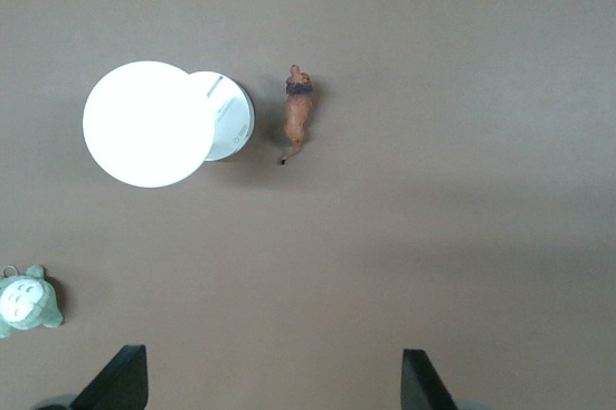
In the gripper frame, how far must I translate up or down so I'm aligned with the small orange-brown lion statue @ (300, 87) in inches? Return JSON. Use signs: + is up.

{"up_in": 7.1}

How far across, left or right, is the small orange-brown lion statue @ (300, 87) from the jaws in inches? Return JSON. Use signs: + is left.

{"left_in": -0.3}

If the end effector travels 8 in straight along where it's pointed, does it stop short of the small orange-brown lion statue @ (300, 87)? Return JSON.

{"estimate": true}

